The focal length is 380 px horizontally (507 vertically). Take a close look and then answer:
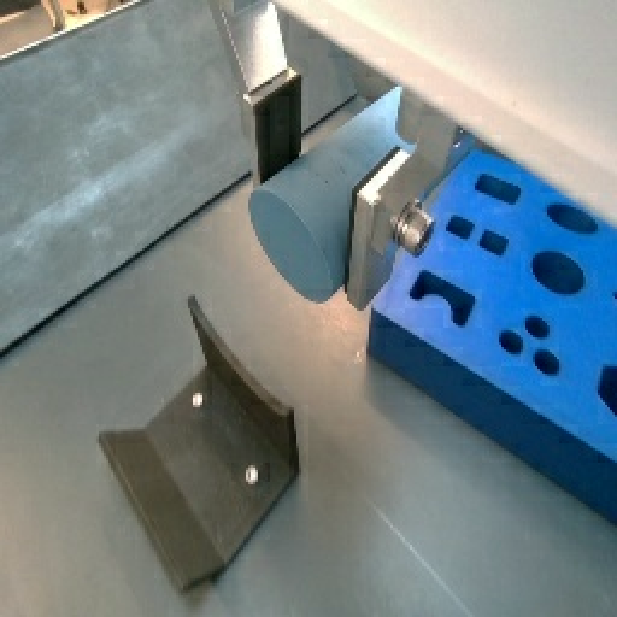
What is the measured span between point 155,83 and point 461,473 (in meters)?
0.48

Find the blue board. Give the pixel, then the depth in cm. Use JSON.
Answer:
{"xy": [519, 314], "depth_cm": 31.0}

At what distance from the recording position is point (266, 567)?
0.27 m

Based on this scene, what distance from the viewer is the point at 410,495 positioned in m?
0.29

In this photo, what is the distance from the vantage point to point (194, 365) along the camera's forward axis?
0.37m

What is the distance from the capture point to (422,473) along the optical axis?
0.30 meters

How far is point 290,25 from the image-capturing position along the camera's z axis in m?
0.57

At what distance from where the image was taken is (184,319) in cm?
39.9

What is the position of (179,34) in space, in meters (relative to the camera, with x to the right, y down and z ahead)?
(-0.163, -0.273, 0.497)

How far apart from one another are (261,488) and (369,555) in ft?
0.29

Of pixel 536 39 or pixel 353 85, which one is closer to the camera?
pixel 536 39

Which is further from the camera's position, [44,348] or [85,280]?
[85,280]

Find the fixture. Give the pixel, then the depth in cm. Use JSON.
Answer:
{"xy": [208, 473], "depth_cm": 30.4}

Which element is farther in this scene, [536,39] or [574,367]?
[574,367]

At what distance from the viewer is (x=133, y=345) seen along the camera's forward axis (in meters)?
0.39

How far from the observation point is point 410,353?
322 millimetres

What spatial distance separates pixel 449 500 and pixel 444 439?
0.04 metres

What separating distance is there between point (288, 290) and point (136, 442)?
0.19 meters

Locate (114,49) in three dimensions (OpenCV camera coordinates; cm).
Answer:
(-23.0, -23.9, 45.8)
